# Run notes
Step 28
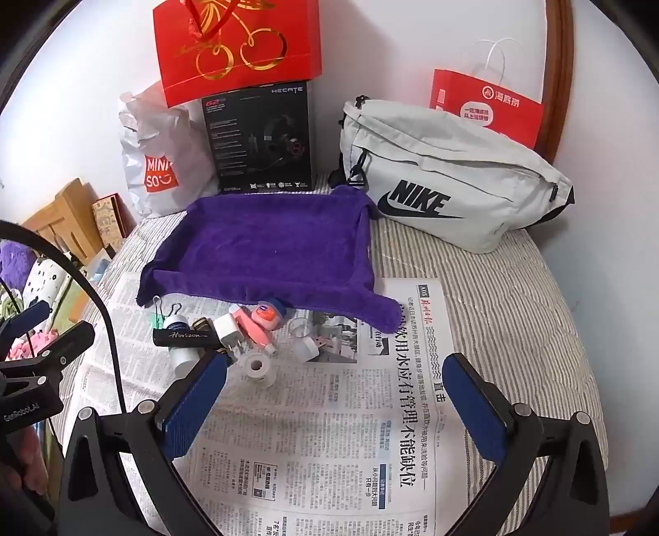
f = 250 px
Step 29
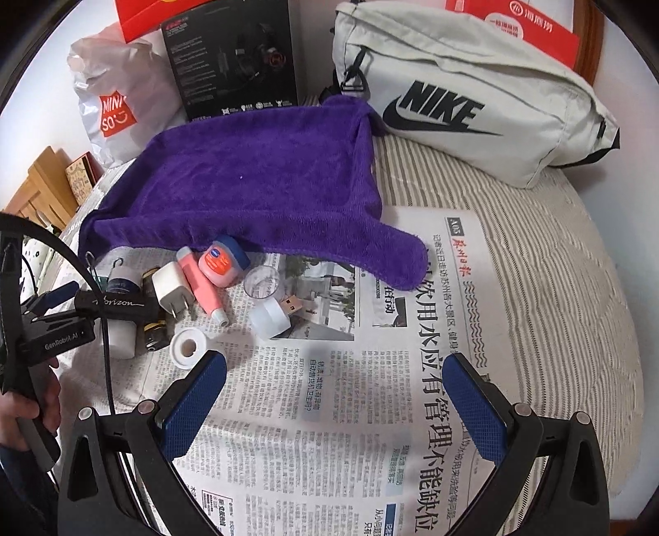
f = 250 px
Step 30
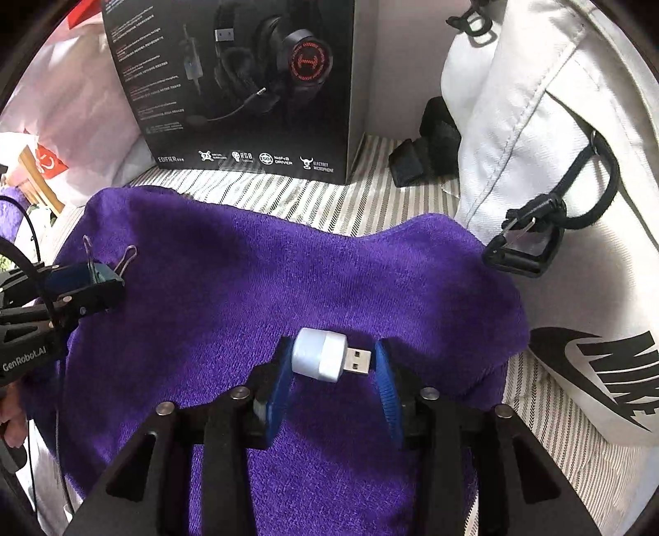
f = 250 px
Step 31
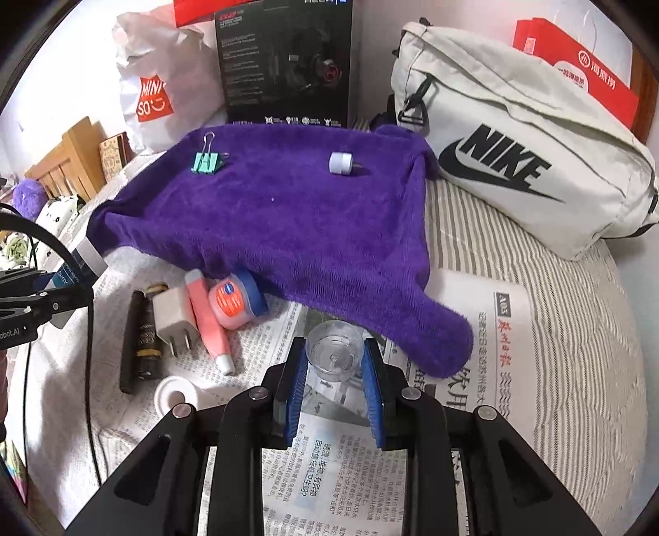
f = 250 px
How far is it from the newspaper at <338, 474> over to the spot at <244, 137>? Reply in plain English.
The Euclidean distance from the newspaper at <338, 474> to the spot at <244, 137> measures 37.2 centimetres.
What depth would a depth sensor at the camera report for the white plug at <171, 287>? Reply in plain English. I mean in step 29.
The white plug at <171, 287> sits 16.1 centimetres from the camera.
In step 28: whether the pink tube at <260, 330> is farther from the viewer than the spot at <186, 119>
nope
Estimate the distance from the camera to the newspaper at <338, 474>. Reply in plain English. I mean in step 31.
The range from the camera to the newspaper at <338, 474> is 10.7 centimetres.
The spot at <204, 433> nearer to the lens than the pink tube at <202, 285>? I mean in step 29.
yep
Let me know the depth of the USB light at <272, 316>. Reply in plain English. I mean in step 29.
The USB light at <272, 316> sits 15.1 centimetres from the camera.
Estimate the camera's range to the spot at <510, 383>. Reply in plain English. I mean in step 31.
The photo places the spot at <510, 383> at a depth of 13.1 centimetres.
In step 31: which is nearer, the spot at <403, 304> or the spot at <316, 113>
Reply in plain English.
Of the spot at <403, 304> and the spot at <316, 113>, the one in front from the camera's view is the spot at <403, 304>.
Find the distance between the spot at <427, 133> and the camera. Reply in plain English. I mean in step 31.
Relative to the camera, the spot at <427, 133> sits at a depth of 23.2 centimetres.
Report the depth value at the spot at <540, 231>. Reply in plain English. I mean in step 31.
The estimated depth of the spot at <540, 231> from the camera is 20.5 centimetres.
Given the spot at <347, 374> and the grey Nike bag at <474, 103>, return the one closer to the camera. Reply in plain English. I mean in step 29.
Comparing how far the spot at <347, 374> and the grey Nike bag at <474, 103> are from the camera, the nearer is the spot at <347, 374>.
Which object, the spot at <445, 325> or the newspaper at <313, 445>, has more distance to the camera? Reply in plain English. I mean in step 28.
Measured from the camera, the farther of the spot at <445, 325> and the newspaper at <313, 445> is the spot at <445, 325>.
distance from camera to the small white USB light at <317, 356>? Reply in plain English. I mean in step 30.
Looking through the camera, the small white USB light at <317, 356> is about 10.4 centimetres away.
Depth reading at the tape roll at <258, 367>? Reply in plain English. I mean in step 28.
The camera sees the tape roll at <258, 367> at a depth of 24.2 centimetres.
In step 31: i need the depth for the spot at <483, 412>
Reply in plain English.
The range from the camera to the spot at <483, 412> is 5.9 centimetres.
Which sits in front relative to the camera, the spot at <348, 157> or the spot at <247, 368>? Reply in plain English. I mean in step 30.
Of the spot at <348, 157> and the spot at <247, 368>, the one in front from the camera's view is the spot at <247, 368>.
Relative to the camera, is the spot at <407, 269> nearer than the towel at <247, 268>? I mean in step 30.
yep
